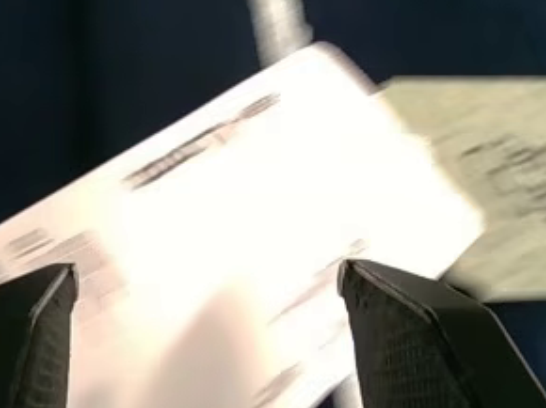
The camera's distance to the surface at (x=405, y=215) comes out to 16.7 centimetres.
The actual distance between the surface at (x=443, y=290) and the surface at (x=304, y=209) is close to 6.7 centimetres.
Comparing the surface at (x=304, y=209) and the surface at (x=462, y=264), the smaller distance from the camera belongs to the surface at (x=304, y=209).
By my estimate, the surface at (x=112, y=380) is 11.8 centimetres from the camera.
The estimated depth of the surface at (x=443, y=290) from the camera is 8.7 centimetres.
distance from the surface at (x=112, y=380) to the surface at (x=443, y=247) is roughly 8.5 centimetres
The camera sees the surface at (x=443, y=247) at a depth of 17.1 centimetres.
